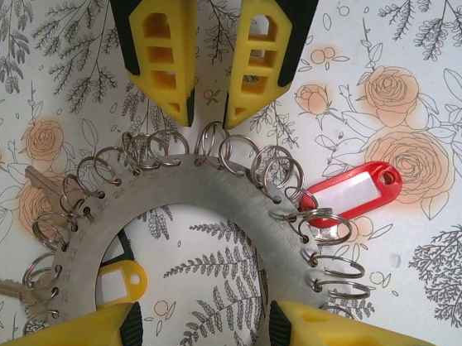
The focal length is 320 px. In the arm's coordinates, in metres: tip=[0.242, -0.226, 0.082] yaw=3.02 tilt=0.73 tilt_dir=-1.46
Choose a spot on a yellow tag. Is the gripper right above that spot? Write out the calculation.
Yellow tag: at (121, 282)
Where the gripper would land: (234, 303)
Error right in the picture ≈ -0.058 m
Error up in the picture ≈ 0.010 m
Picture right, in the arm's axes = (cos(yaw), sin(yaw)) = (cos(3.02), sin(3.02)) = (-0.993, 0.121)
Picture up, in the arm's axes = (-sin(yaw), cos(yaw)) = (-0.121, -0.993)
Move = error right · picture right + error up · picture up = -0.058 · (-0.993, 0.121) + 0.010 · (-0.121, -0.993) = (0.056, -0.017) m
Target = tip + move = (0.242, -0.226) + (0.056, -0.017) = (0.298, -0.243) m
Length of the move = √(0.056² + (-0.017)²) = 0.059 m
Lined up (within 0.02 m)? 0.059 ≥ 0.02, so no
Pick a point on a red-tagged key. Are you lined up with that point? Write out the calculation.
Red-tagged key: at (351, 190)
Where the gripper would land: (234, 303)
Error right in the picture ≈ 0.059 m
Error up in the picture ≈ 0.052 m
Picture right, in the arm's axes = (cos(yaw), sin(yaw)) = (cos(3.02), sin(3.02)) = (-0.993, 0.121)
Picture up, in the arm's axes = (-sin(yaw), cos(yaw)) = (-0.121, -0.993)
Move = error right · picture right + error up · picture up = 0.059 · (-0.993, 0.121) + 0.052 · (-0.121, -0.993) = (-0.065, -0.044) m
Target = tip + move = (0.242, -0.226) + (-0.065, -0.044) = (0.177, -0.270) m
Length of the move = √((-0.065)² + (-0.044)²) = 0.078 m
Lined up (within 0.02 m)? 0.078 ≥ 0.02, so no
